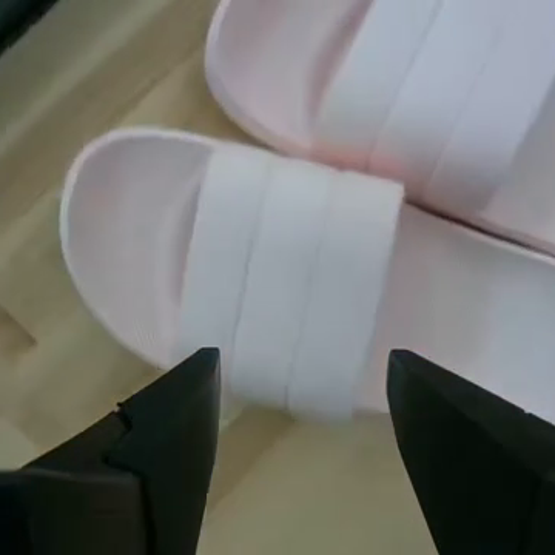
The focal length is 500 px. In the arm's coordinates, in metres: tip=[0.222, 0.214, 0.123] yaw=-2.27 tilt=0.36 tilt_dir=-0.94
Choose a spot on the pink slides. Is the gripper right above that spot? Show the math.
Pink slides: at (349, 245)
Spot straight below the gripper: (272, 336)
Offset right in the image ≈ 0.025 m
Offset up in the image ≈ 0.032 m
Image right, in the arm's axes = (cos(yaw), sin(yaw)) = (cos(-2.27), sin(-2.27)) = (-0.644, -0.765)
Image up, in the arm's axes = (-sin(yaw), cos(yaw)) = (0.765, -0.644)
Move = offset right × image right + offset up × image up = 0.025 × (-0.644, -0.765) + 0.032 × (0.765, -0.644) = (0.008, -0.040) m
Target = tip + move = (0.222, 0.214) + (0.008, -0.040) = (0.230, 0.174) m
Distance to move = √(0.008² + (-0.040)²) = 0.041 m
Lined up (within 0.02 m)? 0.041 ≥ 0.02, so no
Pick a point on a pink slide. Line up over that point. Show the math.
Pink slide: at (341, 285)
Spot straight below the gripper: (272, 336)
Offset right in the image ≈ 0.023 m
Offset up in the image ≈ 0.018 m
Image right, in the arm's axes = (cos(yaw), sin(yaw)) = (cos(-2.27), sin(-2.27)) = (-0.644, -0.765)
Image up, in the arm's axes = (-sin(yaw), cos(yaw)) = (0.765, -0.644)
Move = offset right × image right + offset up × image up = 0.023 × (-0.644, -0.765) + 0.018 × (0.765, -0.644) = (-0.001, -0.029) m
Target = tip + move = (0.222, 0.214) + (-0.001, -0.029) = (0.221, 0.185) m
Distance to move = √((-0.001)² + (-0.029)²) = 0.029 m
Lined up already (within 0.02 m)? 0.029 ≥ 0.02, so no
